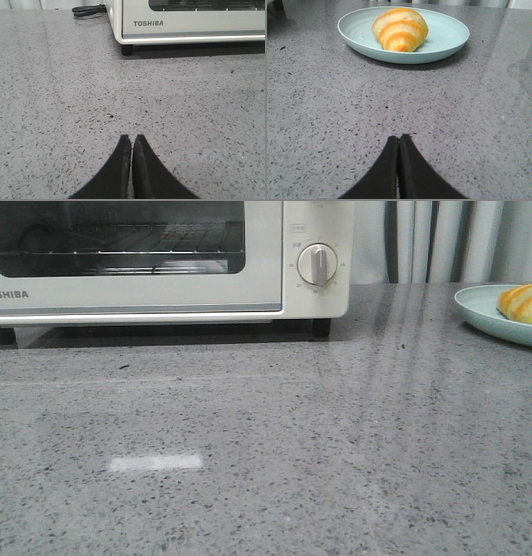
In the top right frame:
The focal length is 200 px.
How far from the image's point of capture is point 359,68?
0.263m

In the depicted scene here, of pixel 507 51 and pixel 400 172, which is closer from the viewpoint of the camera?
pixel 400 172

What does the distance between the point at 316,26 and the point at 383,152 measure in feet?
1.146

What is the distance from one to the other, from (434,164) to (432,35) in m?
0.255

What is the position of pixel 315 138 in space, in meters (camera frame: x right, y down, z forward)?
(-0.071, 0.036, 0.170)

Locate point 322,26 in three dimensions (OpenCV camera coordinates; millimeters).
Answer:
(-143, -124, 371)

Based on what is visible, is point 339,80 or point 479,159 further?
point 339,80

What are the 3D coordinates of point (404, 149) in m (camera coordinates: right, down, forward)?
(0.002, 0.025, 0.094)

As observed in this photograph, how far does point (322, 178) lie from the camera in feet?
0.469

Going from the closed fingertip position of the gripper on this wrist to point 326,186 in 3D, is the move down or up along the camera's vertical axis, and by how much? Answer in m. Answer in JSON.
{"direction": "down", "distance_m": 0.030}

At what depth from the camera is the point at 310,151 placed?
0.160m

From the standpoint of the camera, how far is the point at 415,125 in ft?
0.616

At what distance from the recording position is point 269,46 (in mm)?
296

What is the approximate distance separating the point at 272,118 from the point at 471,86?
0.692 ft

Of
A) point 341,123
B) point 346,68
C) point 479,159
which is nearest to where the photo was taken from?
point 479,159

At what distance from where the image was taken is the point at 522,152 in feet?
0.560

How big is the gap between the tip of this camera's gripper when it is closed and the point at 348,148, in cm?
6.4

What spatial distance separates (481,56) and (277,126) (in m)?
0.278

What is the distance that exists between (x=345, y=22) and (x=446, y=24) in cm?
17.6

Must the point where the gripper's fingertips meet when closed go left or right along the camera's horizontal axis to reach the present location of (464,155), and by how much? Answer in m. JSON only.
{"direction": "right", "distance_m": 0.050}

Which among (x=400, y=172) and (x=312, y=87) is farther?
(x=312, y=87)

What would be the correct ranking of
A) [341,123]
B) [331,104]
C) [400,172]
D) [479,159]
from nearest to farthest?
[400,172], [479,159], [341,123], [331,104]

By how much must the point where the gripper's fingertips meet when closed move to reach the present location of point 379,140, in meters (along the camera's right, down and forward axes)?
(-0.019, 0.006, 0.055)

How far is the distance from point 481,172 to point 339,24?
0.888 feet

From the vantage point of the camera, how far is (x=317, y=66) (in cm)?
26.0

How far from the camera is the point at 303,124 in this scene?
181mm

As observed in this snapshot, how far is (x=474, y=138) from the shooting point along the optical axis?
18.0cm
